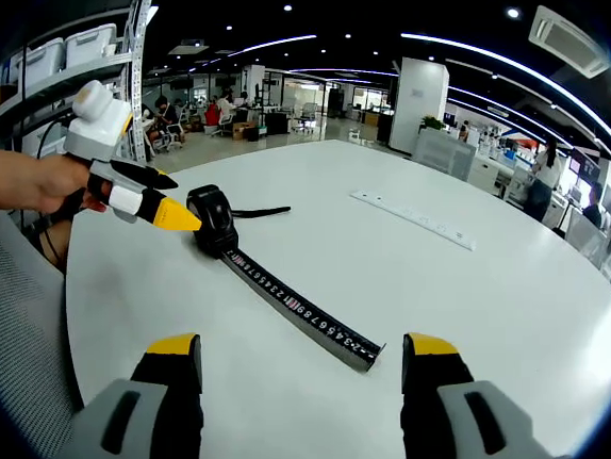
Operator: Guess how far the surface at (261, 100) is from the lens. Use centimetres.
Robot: About 456.3 cm
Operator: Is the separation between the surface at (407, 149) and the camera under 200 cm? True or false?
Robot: False
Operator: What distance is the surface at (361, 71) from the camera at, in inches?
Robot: About 191.8 in
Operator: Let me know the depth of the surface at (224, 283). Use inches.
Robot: About 9.9 in
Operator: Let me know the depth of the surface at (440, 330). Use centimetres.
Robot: About 20.8 cm
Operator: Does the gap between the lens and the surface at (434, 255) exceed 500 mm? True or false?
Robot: False
